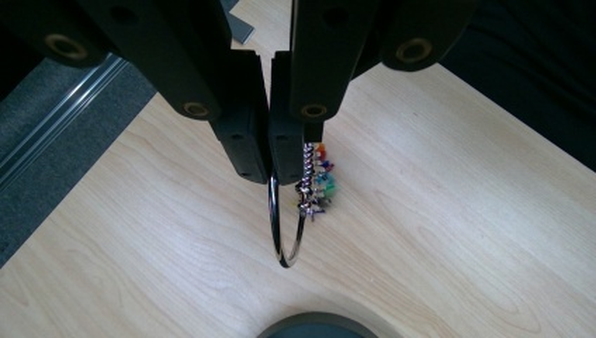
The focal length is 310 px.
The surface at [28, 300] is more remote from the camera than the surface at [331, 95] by 219 millimeters.
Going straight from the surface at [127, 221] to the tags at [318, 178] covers 187 millimeters.
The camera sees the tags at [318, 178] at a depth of 274 millimeters.
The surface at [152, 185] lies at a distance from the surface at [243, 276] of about 124 millimeters.
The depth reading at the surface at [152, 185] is 294 millimeters.
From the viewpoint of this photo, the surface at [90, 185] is 299 millimeters away.
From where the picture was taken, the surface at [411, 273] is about 264 millimeters away.
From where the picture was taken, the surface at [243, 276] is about 275 millimeters away.
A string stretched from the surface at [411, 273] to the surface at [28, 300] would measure 354 millimeters.
